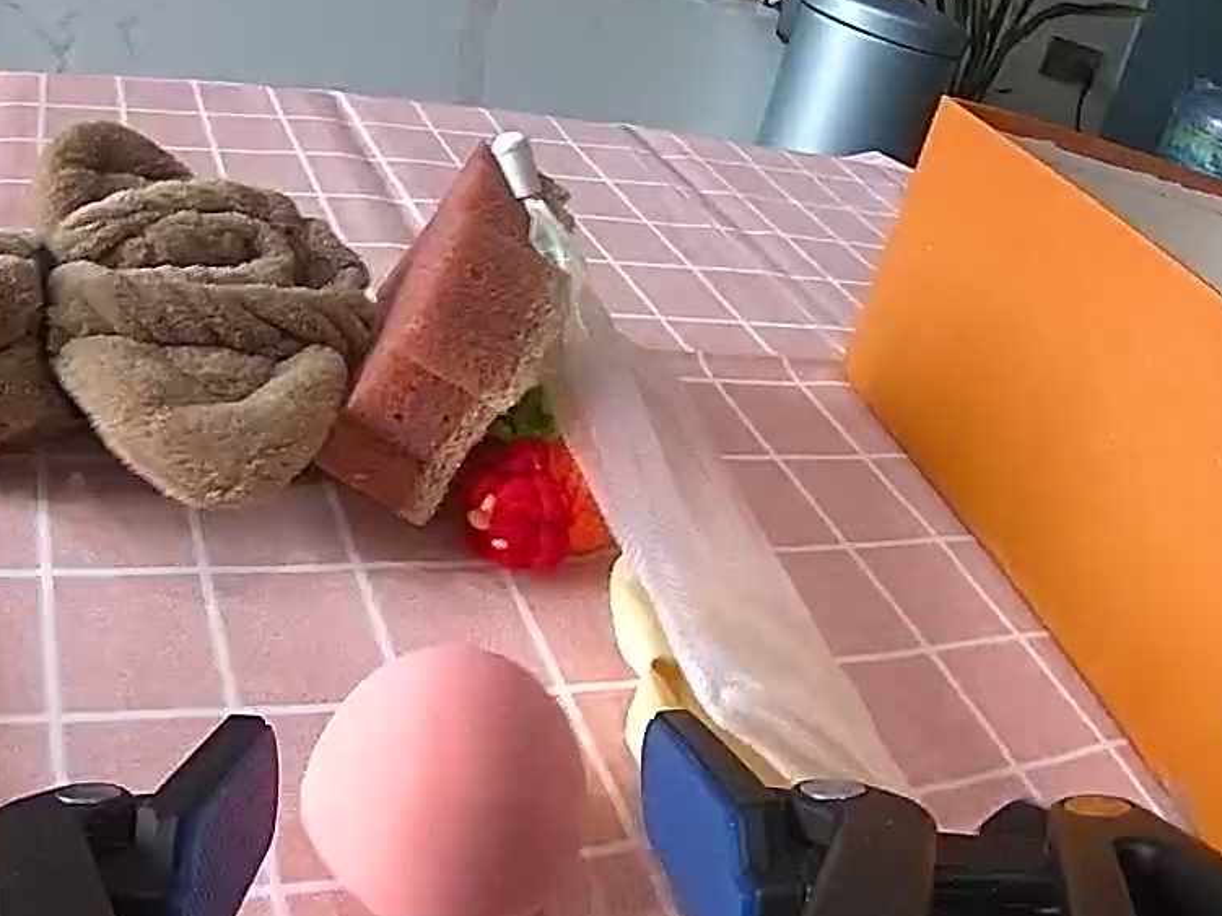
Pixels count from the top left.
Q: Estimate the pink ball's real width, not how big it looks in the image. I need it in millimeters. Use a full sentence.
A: A grasp on the pink ball requires a jaw opening of about 48 mm.
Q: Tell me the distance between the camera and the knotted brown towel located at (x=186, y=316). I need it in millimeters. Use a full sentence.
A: The estimated depth of the knotted brown towel located at (x=186, y=316) from the camera is 285 mm.
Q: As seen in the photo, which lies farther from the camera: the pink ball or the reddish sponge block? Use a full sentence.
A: Of the pair the pink ball and the reddish sponge block, the one farther out is the reddish sponge block.
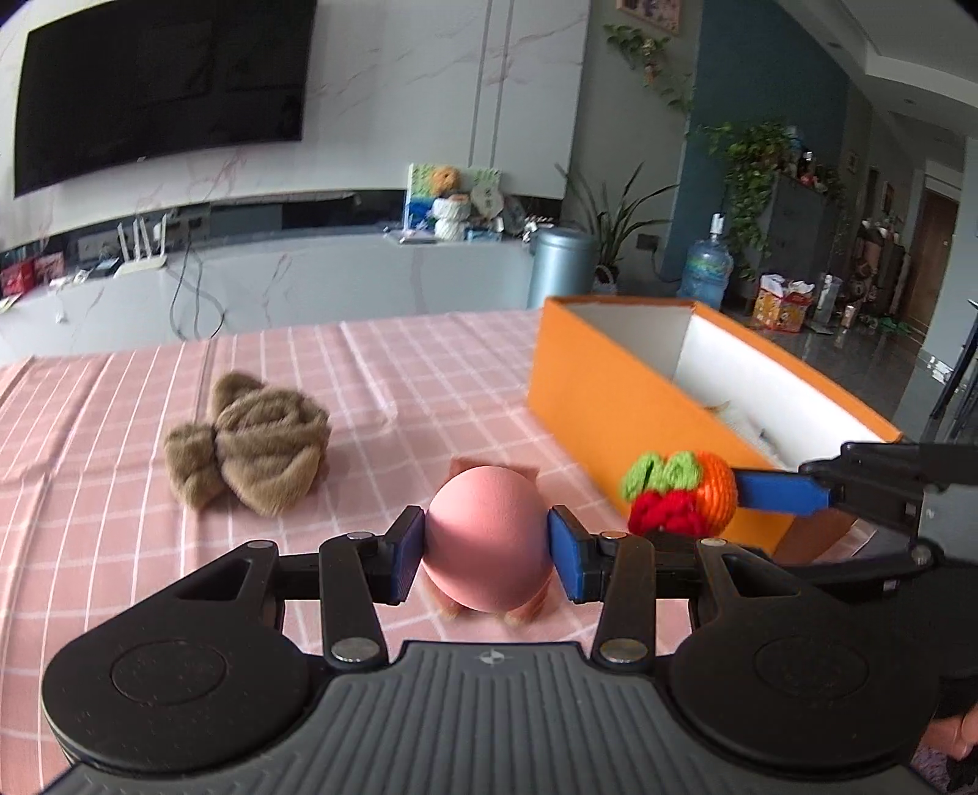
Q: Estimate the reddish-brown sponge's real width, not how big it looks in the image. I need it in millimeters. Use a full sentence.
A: A grasp on the reddish-brown sponge requires a jaw opening of about 34 mm.
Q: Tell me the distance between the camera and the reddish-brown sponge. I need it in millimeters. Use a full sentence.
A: The estimated depth of the reddish-brown sponge from the camera is 117 mm.
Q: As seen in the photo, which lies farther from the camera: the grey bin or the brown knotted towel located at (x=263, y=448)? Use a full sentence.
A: Of the pair the grey bin and the brown knotted towel located at (x=263, y=448), the one farther out is the grey bin.
